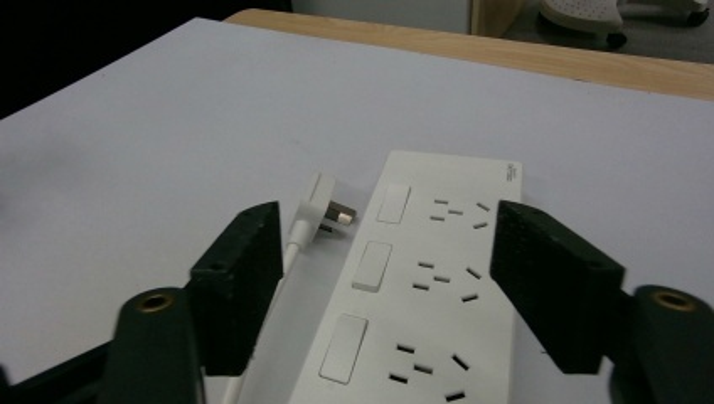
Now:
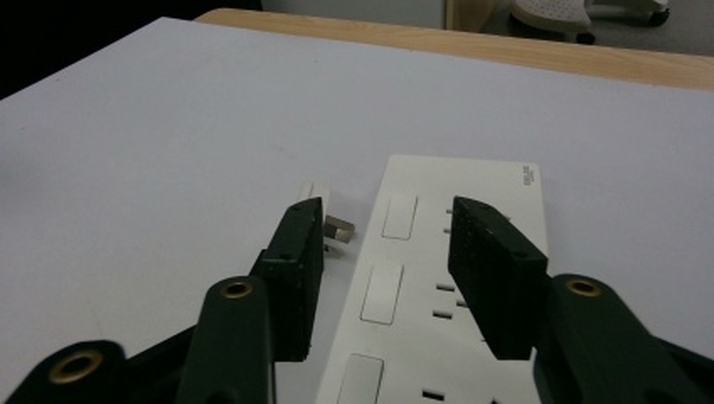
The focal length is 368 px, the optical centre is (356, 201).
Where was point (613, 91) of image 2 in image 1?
[609, 97]
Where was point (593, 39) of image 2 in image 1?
[624, 39]
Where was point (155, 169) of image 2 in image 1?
[186, 157]
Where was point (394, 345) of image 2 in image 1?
[378, 309]
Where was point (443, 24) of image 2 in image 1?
[468, 23]
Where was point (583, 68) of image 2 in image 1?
[587, 73]
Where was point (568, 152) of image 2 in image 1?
[557, 153]
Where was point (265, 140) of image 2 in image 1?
[283, 134]
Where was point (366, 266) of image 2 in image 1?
[360, 245]
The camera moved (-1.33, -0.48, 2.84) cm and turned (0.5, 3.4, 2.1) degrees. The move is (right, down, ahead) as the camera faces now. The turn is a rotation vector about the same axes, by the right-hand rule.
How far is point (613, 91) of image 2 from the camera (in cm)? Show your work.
In image 1: (609, 97)
Lens distortion: small
Without the rotation = (609, 97) rotated by (-0.5, -3.4, -2.1) degrees = (574, 96)
Parallax in x = 574 - 613 = -39 px
Pixels from centre = 574 - 356 = 218 px
Depth = (focal length * move right - pixels from centre * move ahead) / parallax = (368 * (-1.33) - 218 * 2.84) / (-39) = (-489.44 - 619.12) / (-39) = -1108.56 / (-39) = 28.4 cm
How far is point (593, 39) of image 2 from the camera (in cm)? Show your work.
In image 1: (624, 39)
Lens distortion: small
Without the rotation = (624, 39) rotated by (-0.5, -3.4, -2.1) degrees = (585, 40)
Parallax in x = 585 - 593 = -8 px, too small to triangulate
Depth: about 149.1 cm
